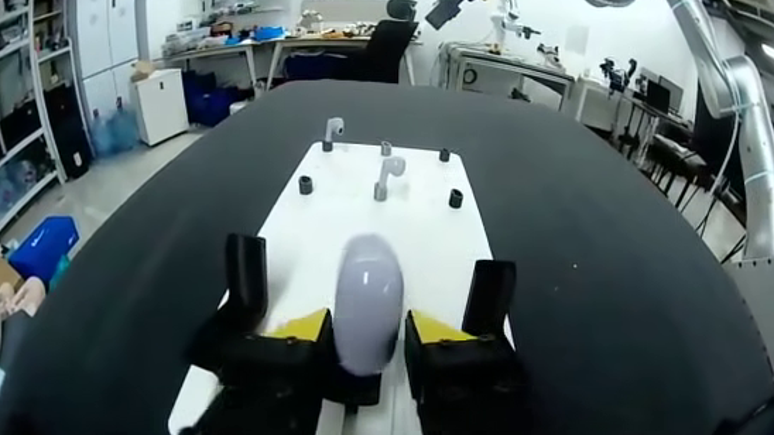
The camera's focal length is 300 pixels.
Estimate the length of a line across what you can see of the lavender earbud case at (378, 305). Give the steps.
Real size ≈ 2.3 cm
Opposite edges: (335, 300), (402, 309)
Apparent size = √((402 - 335)² + (309 - 300)²) = 68 px
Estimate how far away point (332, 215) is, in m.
0.216
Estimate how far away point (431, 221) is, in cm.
21.6
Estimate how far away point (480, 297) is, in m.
0.125
